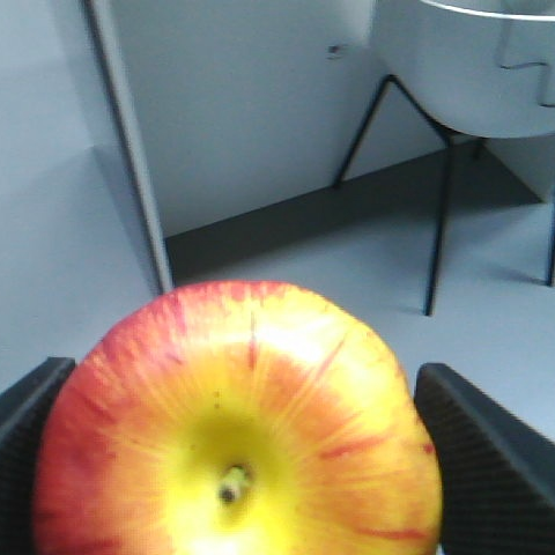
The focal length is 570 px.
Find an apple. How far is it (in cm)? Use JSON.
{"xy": [239, 427], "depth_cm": 9.8}
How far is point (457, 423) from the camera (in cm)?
9.9
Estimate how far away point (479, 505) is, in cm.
9.0
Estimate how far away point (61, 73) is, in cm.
204.5
